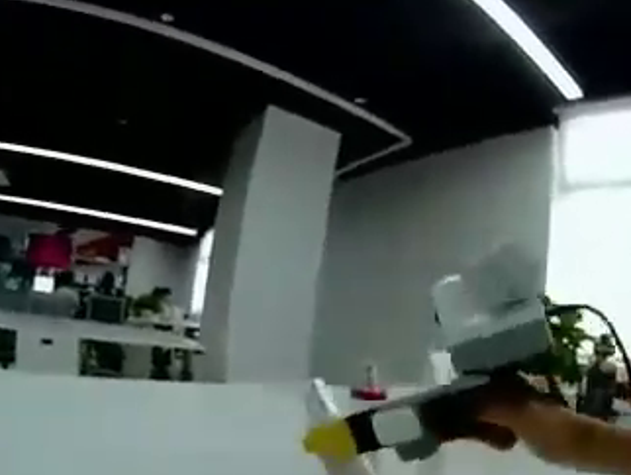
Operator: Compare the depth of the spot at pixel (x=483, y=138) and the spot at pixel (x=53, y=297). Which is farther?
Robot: The spot at pixel (x=53, y=297)
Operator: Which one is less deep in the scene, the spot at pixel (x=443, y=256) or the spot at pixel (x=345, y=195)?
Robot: The spot at pixel (x=443, y=256)
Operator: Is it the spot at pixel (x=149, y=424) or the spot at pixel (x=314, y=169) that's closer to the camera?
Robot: The spot at pixel (x=149, y=424)
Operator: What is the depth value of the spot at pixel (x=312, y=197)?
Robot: Approximately 3.24 m
